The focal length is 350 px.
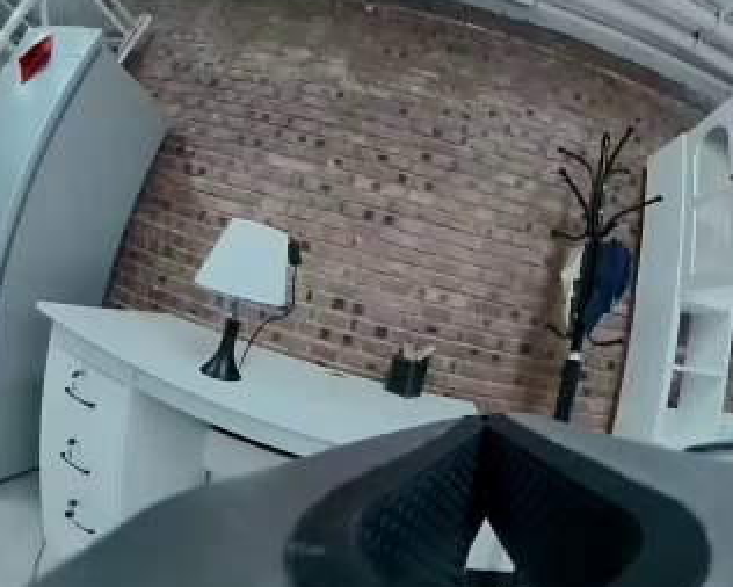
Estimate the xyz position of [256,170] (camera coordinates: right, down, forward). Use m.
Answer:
(-0.463, -0.483, 1.412)

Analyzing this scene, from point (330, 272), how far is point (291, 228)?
233 mm

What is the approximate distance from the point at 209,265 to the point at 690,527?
87.9 centimetres

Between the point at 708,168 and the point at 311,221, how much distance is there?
1493mm

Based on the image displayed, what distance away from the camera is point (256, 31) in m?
1.480

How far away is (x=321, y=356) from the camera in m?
1.326

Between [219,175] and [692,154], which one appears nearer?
[692,154]

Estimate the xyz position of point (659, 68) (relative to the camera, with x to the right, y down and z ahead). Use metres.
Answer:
(1.458, -1.171, 1.157)

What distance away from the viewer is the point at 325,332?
1.329 meters

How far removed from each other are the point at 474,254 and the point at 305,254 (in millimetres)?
639

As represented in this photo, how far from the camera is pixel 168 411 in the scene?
93.5 centimetres

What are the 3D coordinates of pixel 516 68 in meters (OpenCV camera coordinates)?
(0.633, -1.032, 1.293)

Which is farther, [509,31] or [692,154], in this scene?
[509,31]

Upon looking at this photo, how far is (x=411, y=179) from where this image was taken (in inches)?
52.03

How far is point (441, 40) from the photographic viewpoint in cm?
135.0

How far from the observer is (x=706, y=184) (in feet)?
2.569

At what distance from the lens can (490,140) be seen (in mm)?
1287

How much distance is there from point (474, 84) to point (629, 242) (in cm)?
98.1

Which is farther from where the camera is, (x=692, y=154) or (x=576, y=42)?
(x=576, y=42)

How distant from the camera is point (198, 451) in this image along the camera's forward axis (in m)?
1.039

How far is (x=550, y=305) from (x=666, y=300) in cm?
43.3
